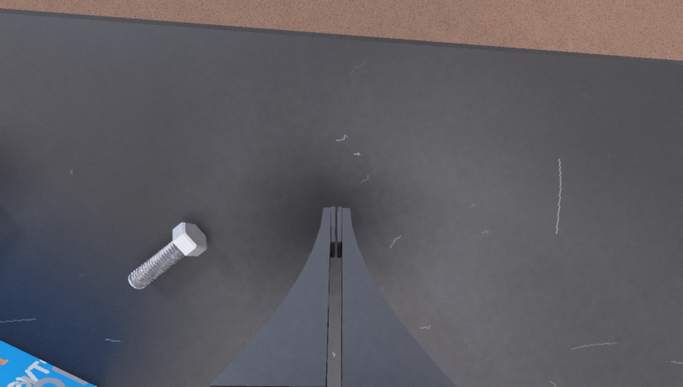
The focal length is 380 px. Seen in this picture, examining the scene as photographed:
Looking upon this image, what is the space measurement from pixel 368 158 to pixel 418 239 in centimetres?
4.1

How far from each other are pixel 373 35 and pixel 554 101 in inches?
36.77

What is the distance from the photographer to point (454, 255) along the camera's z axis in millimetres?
162

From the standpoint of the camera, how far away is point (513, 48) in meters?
0.145

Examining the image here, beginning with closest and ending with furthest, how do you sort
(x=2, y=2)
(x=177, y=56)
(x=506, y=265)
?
1. (x=177, y=56)
2. (x=506, y=265)
3. (x=2, y=2)

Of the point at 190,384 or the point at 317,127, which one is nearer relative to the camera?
the point at 317,127

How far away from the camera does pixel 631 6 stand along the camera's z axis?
1.003m

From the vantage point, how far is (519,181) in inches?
6.11

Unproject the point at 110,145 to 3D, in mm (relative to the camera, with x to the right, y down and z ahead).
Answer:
(-90, -19, 147)

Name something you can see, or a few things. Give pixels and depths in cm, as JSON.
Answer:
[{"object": "bolt", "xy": [171, 253], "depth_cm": 14.7}]

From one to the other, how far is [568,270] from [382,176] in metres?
0.093

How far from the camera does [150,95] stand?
0.143 m

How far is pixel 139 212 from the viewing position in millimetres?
153

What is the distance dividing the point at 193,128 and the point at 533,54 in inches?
5.29

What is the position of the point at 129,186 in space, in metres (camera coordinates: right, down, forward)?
(-0.085, -0.003, 0.151)

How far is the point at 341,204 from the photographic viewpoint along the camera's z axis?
155 mm

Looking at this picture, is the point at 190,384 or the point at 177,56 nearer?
the point at 177,56

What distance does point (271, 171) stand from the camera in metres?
0.151
